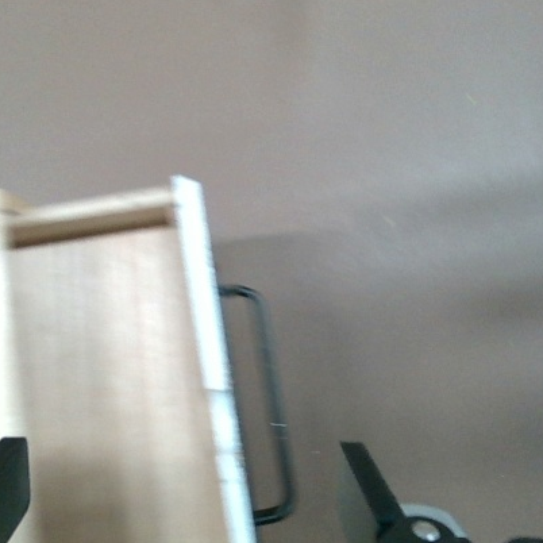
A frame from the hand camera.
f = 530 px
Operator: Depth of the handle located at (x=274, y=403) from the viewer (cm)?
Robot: 51.3 centimetres
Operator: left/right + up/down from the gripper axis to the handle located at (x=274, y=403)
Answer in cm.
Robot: Right by 6.7 centimetres / down by 9.6 centimetres
